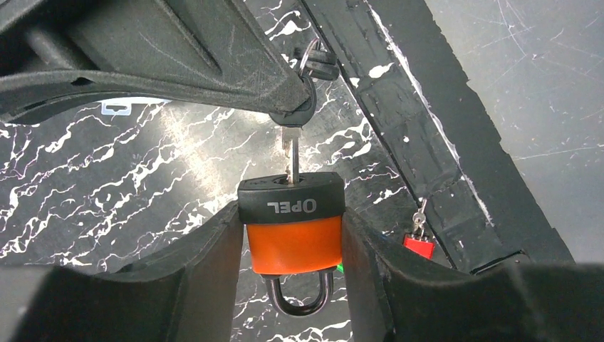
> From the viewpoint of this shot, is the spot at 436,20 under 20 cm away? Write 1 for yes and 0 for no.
0
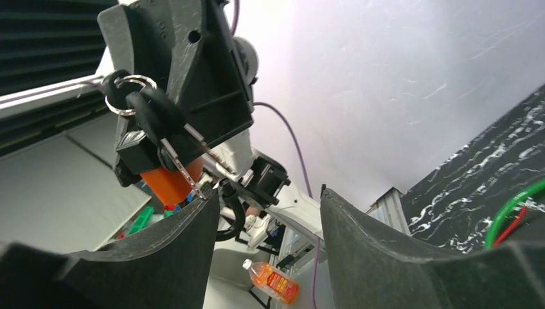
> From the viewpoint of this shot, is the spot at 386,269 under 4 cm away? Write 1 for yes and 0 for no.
0
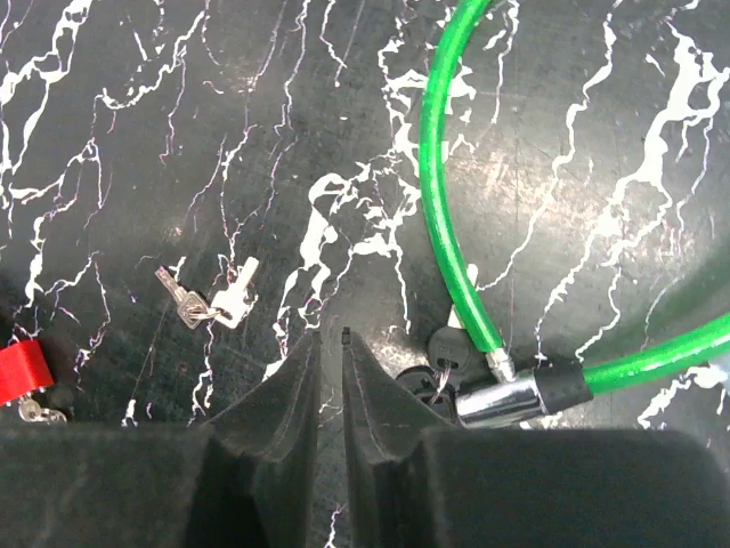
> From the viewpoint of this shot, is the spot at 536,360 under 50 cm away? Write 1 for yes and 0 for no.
1
